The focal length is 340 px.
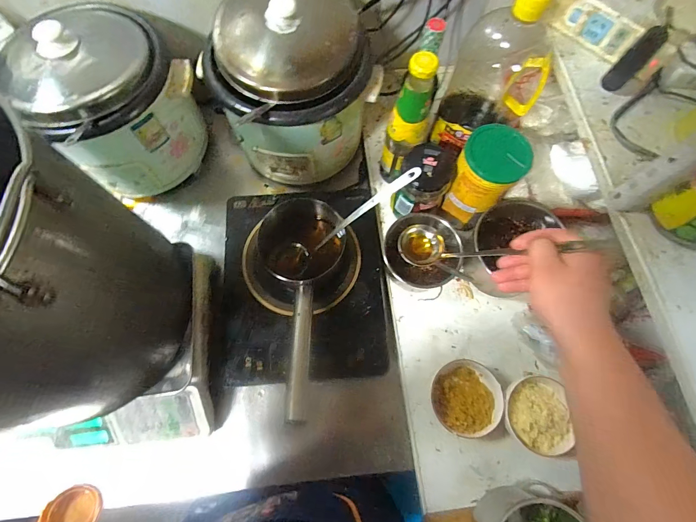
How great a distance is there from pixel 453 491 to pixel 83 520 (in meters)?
0.49

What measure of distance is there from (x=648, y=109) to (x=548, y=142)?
0.469ft

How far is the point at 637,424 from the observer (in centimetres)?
28.2

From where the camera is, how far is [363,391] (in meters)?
0.59

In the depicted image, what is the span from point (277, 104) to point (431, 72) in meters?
0.23

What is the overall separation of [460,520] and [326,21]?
2.515 feet

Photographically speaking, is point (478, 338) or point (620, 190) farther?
point (478, 338)

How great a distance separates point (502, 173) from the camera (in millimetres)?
500

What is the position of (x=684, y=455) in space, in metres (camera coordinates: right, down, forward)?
(0.265, 0.153, 0.269)

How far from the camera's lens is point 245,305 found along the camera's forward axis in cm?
59.5

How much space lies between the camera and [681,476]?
262mm

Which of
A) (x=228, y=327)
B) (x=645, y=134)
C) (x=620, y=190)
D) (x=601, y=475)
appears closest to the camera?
(x=601, y=475)

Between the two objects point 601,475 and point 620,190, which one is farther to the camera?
point 620,190

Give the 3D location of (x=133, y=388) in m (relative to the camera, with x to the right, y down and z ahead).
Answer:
(-0.296, 0.176, 0.471)

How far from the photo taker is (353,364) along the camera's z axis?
578 mm

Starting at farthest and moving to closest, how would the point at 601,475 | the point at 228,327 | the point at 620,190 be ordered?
the point at 228,327
the point at 620,190
the point at 601,475

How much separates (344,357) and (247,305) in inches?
7.55

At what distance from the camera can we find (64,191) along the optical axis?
0.38 meters

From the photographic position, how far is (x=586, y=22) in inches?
18.29

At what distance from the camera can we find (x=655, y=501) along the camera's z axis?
267mm

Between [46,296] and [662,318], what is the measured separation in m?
0.60

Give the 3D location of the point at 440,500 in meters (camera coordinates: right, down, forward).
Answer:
(0.145, 0.375, 0.533)

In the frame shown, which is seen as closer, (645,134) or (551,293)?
(551,293)
